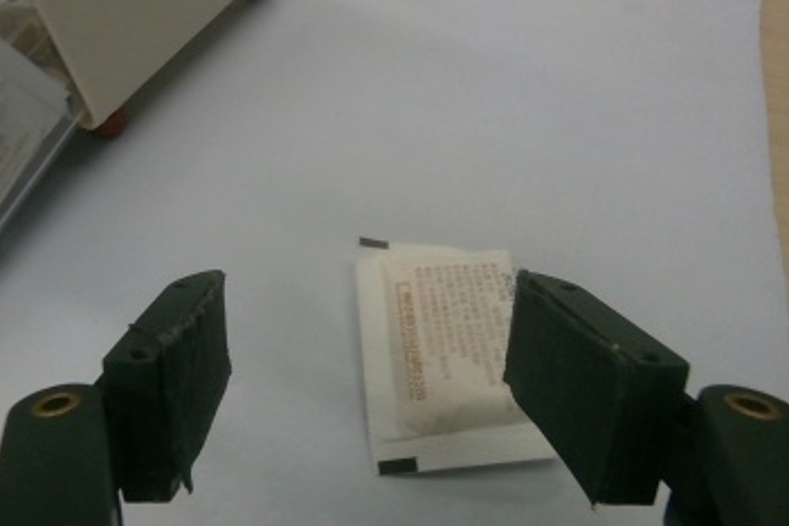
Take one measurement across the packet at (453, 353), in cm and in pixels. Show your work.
Physical size ≈ 6.4 cm
Edges: (445, 248), (463, 465)
Apparent size = √((463 - 445)² + (465 - 248)²) = 218 px
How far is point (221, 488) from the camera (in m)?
0.13
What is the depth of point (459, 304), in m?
0.14
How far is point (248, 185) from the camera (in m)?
0.18
